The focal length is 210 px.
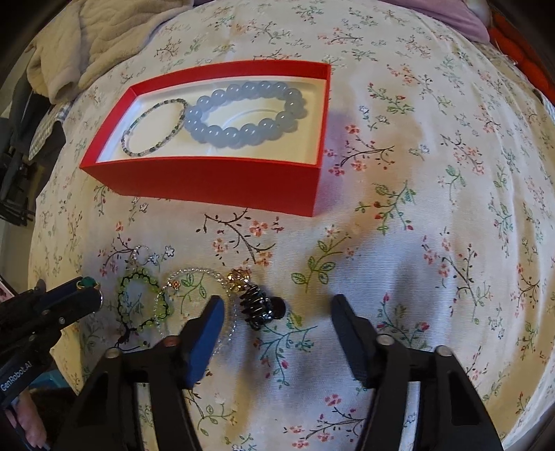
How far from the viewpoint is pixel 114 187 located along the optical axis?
13.8 cm

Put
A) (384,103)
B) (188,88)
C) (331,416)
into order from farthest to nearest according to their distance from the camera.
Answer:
1. (384,103)
2. (188,88)
3. (331,416)

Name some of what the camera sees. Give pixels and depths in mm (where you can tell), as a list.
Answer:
- blue bead bracelet (242, 115)
- green bead bracelet (142, 305)
- red box (215, 183): 111 mm
- beige blanket (90, 41)
- floral sheet (433, 173): 124 mm
- clear bead bracelet (233, 313)

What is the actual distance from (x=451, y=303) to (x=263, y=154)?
0.512 feet

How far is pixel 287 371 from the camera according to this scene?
115 mm

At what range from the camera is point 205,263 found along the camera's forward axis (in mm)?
137

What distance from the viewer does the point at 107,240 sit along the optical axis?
0.150 meters

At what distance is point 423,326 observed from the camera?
108 mm

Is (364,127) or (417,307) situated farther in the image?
(364,127)

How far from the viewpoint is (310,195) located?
0.106 meters

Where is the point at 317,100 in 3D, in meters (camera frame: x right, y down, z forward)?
(0.025, -0.090, 0.111)

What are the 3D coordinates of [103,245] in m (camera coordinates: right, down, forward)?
(-0.161, 0.002, 0.150)

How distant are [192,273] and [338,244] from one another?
98 mm

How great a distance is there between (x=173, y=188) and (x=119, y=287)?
0.320ft

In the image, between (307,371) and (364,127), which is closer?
(307,371)

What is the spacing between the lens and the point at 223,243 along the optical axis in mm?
138

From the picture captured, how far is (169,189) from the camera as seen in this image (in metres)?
0.130

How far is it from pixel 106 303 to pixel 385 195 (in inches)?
9.36
